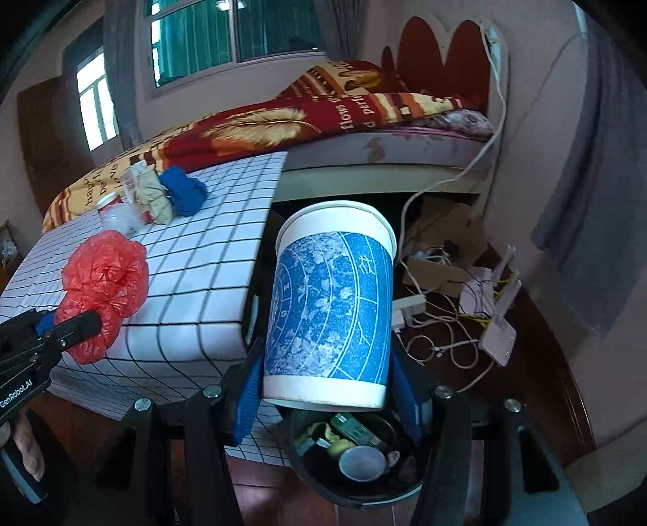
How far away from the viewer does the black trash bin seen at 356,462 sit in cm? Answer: 37.4 cm.
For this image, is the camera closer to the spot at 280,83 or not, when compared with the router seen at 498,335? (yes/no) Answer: No
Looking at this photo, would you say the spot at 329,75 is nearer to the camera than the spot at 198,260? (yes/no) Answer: No
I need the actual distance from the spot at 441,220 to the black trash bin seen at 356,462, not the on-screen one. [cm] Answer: Roughly 82.7 cm in a straight line.
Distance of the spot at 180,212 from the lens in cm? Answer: Looks like 33.2 cm.
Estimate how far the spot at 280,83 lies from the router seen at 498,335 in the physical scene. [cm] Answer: Around 214.3 cm, point to point.
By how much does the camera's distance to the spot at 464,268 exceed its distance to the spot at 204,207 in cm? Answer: 35.3 cm behind.
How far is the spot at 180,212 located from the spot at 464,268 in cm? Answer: They're about 77.5 cm apart.
